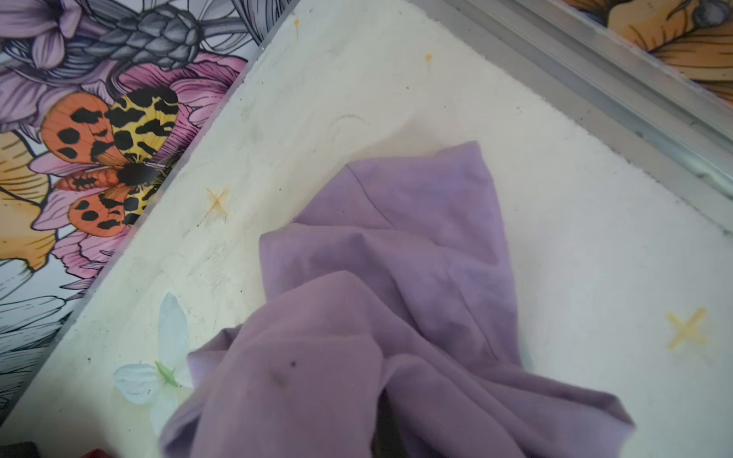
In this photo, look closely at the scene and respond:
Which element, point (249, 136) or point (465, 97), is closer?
point (465, 97)

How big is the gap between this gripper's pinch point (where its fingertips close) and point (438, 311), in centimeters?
5.8

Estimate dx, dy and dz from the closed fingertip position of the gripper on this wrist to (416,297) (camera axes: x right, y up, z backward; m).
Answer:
(0.031, 0.024, -0.038)

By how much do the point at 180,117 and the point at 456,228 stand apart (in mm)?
252

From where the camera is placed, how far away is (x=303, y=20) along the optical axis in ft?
0.662

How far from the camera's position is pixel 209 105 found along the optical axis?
0.793ft

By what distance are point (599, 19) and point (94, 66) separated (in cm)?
35.4

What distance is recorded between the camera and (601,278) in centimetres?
13.9

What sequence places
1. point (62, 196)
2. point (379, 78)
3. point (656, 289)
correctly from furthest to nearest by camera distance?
point (62, 196), point (379, 78), point (656, 289)

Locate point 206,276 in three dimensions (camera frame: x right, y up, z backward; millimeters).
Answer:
(-129, -27, -216)

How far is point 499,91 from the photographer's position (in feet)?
0.523

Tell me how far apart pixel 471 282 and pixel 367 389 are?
85 millimetres

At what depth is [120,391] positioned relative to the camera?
0.773 feet

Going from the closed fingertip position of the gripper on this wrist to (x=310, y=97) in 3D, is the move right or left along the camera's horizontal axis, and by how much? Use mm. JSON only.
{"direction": "left", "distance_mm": 37}

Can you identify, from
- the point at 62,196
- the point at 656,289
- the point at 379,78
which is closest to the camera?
the point at 656,289

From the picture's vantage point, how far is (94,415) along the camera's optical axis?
0.799ft

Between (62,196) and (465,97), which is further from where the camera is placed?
(62,196)

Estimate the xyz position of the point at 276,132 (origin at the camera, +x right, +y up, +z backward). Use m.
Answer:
(-0.066, 0.082, -0.204)

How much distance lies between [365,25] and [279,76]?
7.5 centimetres

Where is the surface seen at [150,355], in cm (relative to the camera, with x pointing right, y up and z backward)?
(-18.6, -9.4, -22.8)

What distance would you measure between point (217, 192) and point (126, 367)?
176 mm

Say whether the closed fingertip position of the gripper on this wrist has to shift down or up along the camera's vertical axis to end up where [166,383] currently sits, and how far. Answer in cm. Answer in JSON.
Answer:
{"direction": "down", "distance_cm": 6.4}

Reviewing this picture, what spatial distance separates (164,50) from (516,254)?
0.280 meters

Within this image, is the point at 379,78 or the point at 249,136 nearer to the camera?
the point at 379,78

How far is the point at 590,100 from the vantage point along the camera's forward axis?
0.160m

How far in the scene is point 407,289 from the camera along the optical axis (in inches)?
5.26

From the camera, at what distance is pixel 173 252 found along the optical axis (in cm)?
22.7
